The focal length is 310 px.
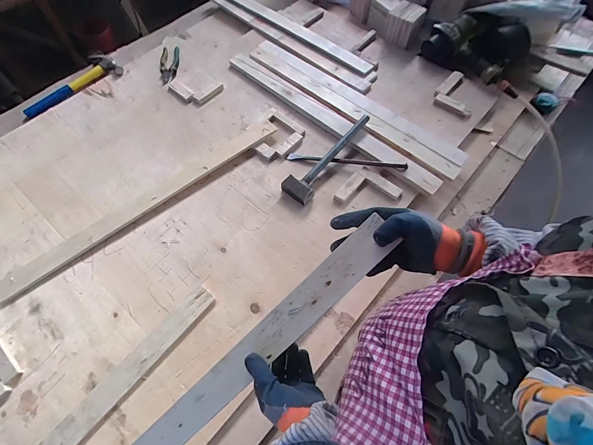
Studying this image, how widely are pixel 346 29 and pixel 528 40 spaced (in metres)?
0.59

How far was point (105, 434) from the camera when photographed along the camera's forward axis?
0.54m

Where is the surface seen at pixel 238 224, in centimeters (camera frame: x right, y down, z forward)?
(-14.4, 0.5, 75.1)

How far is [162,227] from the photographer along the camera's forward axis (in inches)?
29.15

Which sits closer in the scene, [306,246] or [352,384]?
[352,384]

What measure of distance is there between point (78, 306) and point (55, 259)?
5.13 inches

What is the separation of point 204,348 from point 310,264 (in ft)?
0.93

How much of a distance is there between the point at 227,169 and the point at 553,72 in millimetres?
1119

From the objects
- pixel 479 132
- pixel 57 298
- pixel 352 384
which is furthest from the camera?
pixel 479 132

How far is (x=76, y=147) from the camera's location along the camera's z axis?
83.4 cm

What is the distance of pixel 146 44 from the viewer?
1076 millimetres

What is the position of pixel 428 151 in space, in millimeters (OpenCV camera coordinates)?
(352, -190, 825)

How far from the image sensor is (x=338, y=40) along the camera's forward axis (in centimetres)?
106.2

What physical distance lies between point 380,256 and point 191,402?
0.34 metres

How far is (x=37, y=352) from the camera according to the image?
60.5 cm

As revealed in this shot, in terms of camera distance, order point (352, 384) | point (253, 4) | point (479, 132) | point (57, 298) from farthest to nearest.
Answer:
point (253, 4)
point (479, 132)
point (57, 298)
point (352, 384)

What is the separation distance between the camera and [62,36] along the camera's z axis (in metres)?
1.72

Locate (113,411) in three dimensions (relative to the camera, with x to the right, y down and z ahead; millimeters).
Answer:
(-342, 353, 561)

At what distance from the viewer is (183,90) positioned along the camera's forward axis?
92.7 cm

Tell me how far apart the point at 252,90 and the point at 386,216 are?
28.47 inches

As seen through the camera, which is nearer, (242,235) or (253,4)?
(242,235)

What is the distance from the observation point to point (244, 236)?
737 millimetres
